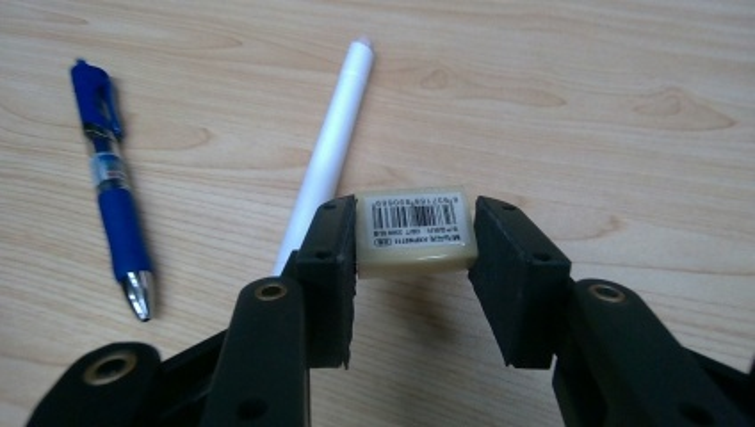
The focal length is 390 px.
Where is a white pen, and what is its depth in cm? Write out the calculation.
Pixel: (333, 146)
Edge pixels: (313, 155), (343, 165)
Span in the image = sqrt((343 - 313)^2 + (165 - 155)^2) = 32 px
Real span: about 1.2 cm
Distance from the camera = focal length * real span / span in the image = 390 * 1.2 / 32 = 14.6 cm
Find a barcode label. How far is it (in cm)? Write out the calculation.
Pixel: (419, 230)
Edge pixels: (368, 222), (466, 218)
Span in the image = sqrt((466 - 368)^2 + (222 - 218)^2) = 98 px
Real span: about 2.3 cm
Distance from the camera = focal length * real span / span in the image = 390 * 2.3 / 98 = 9.2 cm
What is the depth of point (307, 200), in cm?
13.8
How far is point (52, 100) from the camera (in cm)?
18.7
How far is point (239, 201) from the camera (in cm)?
15.1
